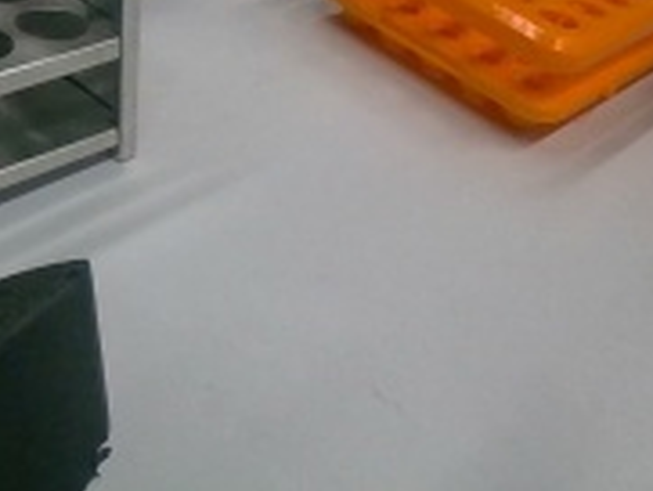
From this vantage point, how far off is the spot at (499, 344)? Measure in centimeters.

The spot at (499, 344) appears at a camera distance of 22.4 cm.

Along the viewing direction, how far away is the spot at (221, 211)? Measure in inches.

The spot at (221, 211) is at a depth of 9.7 in.

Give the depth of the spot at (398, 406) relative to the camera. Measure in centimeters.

The range from the camera to the spot at (398, 406) is 20.1 cm.

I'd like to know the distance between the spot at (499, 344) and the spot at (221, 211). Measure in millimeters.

The straight-line distance between the spot at (499, 344) and the spot at (221, 211) is 93 mm.

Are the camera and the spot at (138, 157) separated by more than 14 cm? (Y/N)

Y

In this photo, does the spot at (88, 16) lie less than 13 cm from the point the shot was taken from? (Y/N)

N

